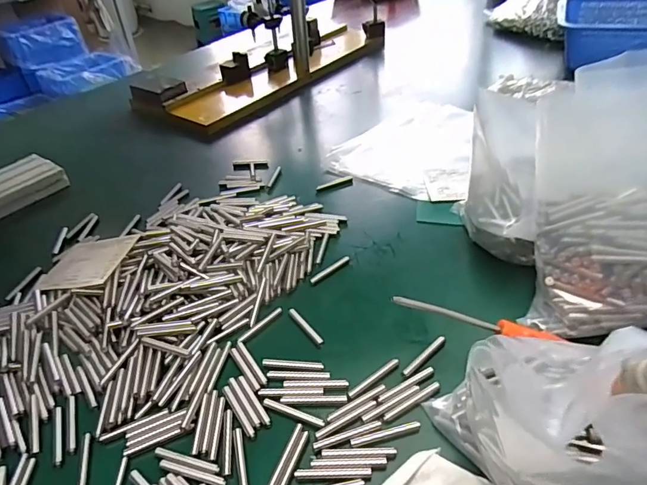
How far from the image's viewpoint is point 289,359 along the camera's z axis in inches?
18.17

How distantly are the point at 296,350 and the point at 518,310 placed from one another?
0.230m

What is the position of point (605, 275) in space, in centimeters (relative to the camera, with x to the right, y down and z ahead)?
(24.7, 2.9, 42.0)

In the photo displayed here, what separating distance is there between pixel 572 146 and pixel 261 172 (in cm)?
44.7

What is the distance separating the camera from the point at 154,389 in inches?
17.43

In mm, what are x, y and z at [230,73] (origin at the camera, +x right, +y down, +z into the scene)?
(-211, -384, 1090)

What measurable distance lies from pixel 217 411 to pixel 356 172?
43.8 centimetres

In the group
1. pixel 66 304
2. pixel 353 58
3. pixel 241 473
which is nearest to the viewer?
pixel 241 473

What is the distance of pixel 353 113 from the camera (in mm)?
1026

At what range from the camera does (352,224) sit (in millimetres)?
639

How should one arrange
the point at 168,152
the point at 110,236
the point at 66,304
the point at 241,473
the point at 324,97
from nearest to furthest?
the point at 241,473, the point at 66,304, the point at 110,236, the point at 168,152, the point at 324,97

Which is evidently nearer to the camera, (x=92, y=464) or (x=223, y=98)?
(x=92, y=464)

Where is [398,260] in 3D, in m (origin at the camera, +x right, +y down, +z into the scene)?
(0.090, 0.022, 0.570)

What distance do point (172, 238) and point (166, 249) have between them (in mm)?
21

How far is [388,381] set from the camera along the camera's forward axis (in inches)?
16.91

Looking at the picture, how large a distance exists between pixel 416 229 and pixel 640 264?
0.843ft

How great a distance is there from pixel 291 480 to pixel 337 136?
0.765 metres

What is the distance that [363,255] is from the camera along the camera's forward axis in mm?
579

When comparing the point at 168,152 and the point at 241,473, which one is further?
the point at 168,152

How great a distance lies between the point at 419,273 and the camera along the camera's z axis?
554 millimetres

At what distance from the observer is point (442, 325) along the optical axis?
0.476 m

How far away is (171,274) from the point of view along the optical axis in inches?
21.50

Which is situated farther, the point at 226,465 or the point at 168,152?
the point at 168,152
